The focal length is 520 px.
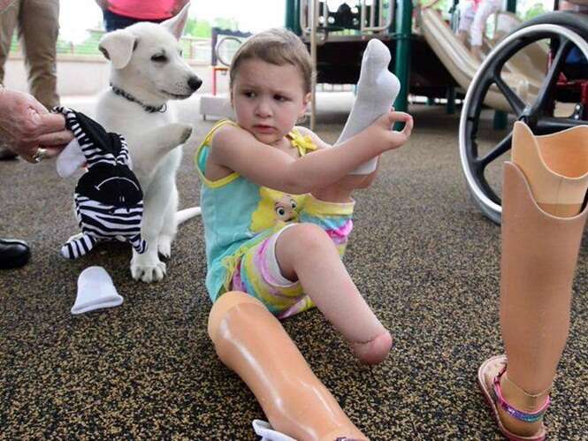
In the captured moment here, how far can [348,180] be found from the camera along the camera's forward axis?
684 mm

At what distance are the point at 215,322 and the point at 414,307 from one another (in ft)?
1.16

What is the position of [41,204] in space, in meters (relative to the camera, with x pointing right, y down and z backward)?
(-0.73, -0.05, -1.49)

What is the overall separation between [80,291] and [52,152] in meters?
0.23

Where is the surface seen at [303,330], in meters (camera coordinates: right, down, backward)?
(0.01, 0.16, -0.76)

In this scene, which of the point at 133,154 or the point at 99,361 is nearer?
the point at 99,361

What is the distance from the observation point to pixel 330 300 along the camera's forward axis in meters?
0.62

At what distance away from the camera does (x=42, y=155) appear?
0.82m

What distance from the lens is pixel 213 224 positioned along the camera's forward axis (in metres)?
0.81

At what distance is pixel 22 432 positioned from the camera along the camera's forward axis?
534 mm

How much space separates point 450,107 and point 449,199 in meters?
3.56

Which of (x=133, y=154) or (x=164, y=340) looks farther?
(x=133, y=154)

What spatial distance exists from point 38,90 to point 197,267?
160 cm

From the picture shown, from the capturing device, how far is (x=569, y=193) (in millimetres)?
445

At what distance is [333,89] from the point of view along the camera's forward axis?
32.1 ft

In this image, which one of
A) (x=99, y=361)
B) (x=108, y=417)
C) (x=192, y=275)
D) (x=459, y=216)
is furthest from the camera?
(x=459, y=216)

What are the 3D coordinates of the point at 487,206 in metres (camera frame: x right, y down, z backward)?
(0.49, -0.04, -1.32)

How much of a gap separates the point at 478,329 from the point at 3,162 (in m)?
2.05

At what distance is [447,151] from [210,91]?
5068 mm

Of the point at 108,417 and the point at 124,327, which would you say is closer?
the point at 108,417

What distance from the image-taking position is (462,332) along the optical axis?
0.76 metres

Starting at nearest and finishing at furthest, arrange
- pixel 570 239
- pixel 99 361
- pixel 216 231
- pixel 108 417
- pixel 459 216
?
pixel 570 239 → pixel 108 417 → pixel 99 361 → pixel 216 231 → pixel 459 216

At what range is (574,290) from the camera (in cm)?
92
